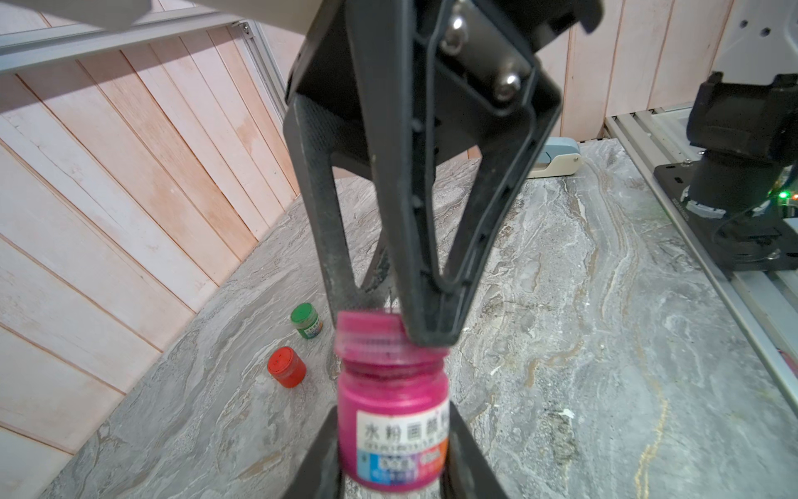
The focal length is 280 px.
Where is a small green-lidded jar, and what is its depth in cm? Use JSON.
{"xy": [306, 321], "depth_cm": 36.3}
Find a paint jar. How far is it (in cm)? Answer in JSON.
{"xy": [391, 415], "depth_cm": 6.7}
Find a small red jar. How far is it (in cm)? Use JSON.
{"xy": [286, 367], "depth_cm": 31.3}
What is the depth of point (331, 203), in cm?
9.6
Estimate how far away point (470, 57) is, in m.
0.074
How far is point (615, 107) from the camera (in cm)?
55.6
